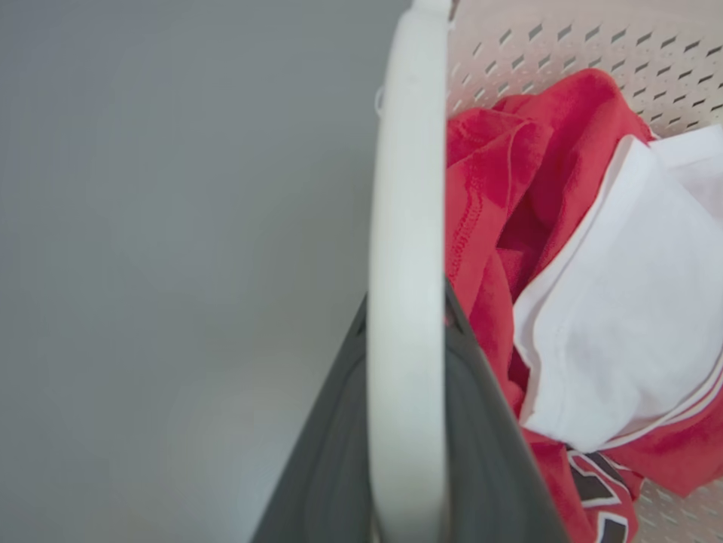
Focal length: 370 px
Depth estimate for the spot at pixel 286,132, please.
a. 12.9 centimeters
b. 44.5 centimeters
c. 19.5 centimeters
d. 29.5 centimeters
c.
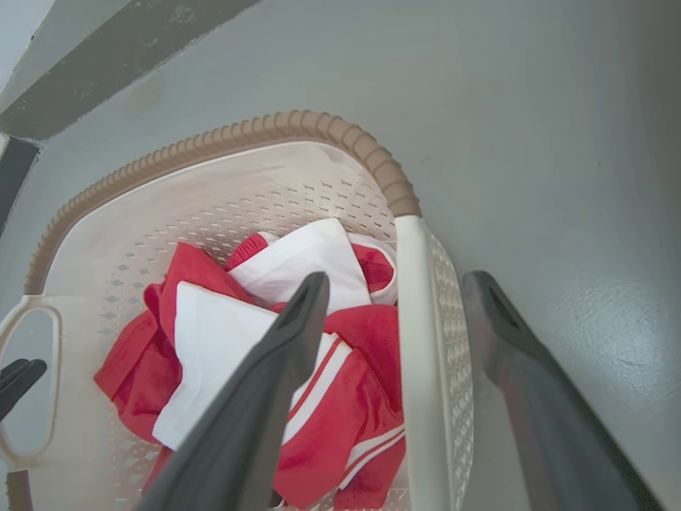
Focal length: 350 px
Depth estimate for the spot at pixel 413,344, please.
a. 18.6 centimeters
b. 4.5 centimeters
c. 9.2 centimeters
c.
